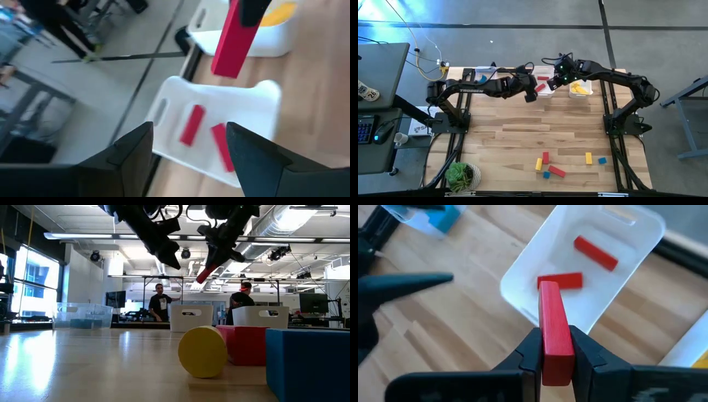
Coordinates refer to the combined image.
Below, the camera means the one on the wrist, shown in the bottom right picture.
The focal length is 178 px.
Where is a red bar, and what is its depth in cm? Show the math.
Pixel: (553, 328)
Edge pixels: (542, 334), (570, 332)
Span in pixels = sqrt((570 - 542)^2 + (334 - 332)^2) = 28 px
Real span ≈ 1.5 cm
Depth = focal length * real span / span in pixels = 178 * 1.5 / 28 = 9.5 cm
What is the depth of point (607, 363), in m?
0.063
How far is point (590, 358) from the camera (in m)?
0.066
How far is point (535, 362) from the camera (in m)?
0.065
